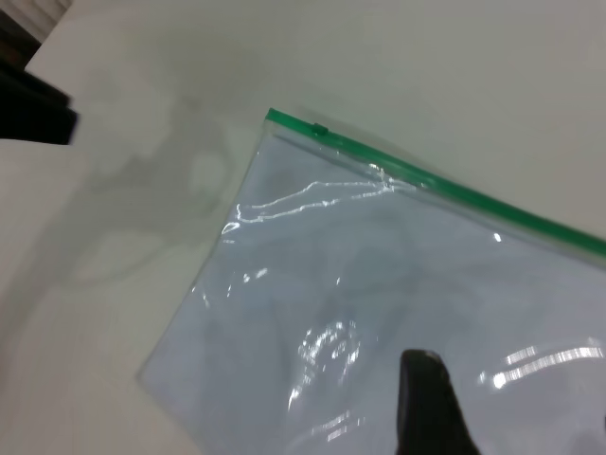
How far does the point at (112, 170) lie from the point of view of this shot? 0.554 m
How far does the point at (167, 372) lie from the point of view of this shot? 0.430 m
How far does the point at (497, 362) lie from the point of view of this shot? 0.324 m
